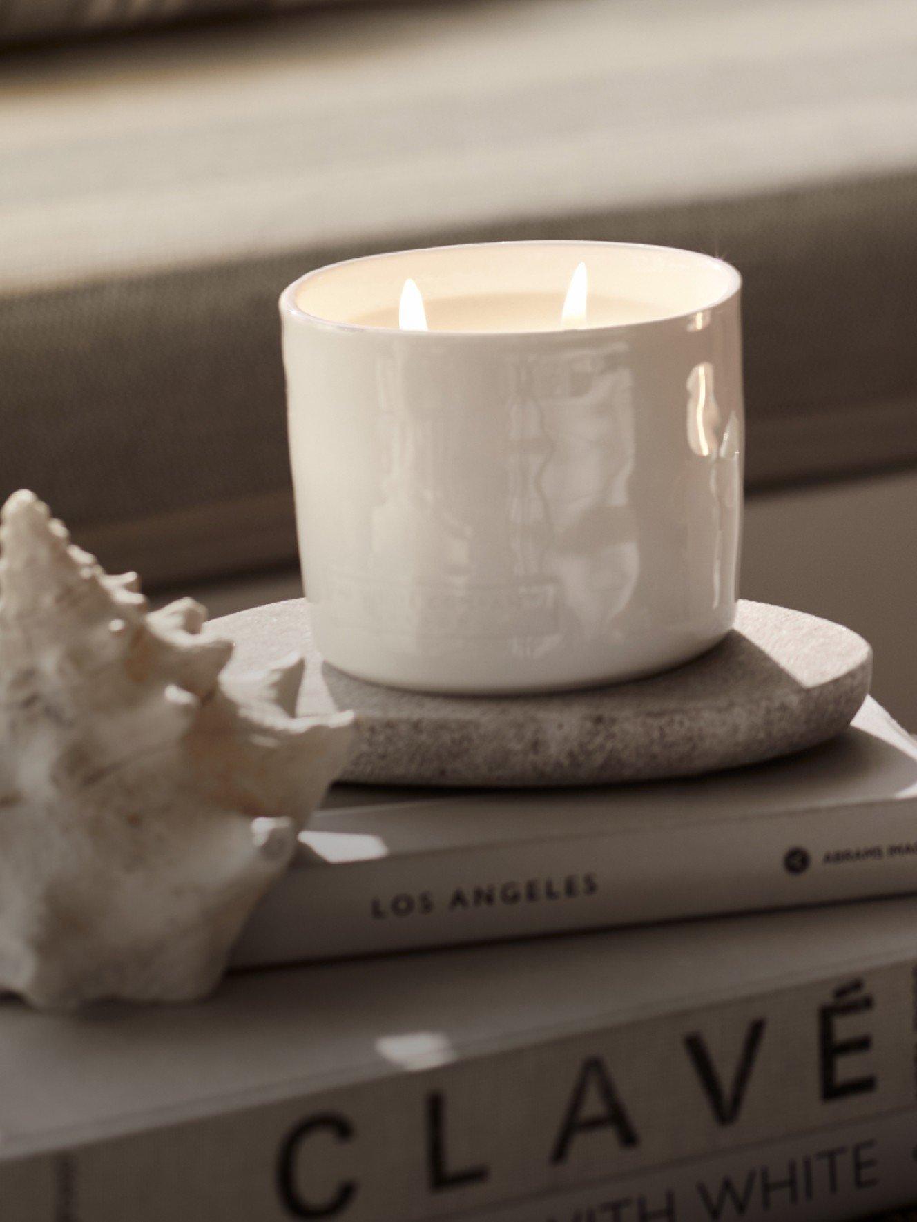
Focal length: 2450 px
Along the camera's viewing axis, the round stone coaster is 54.8 cm out.
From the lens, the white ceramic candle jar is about 53.5 cm away.
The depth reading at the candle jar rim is 52.7 cm.
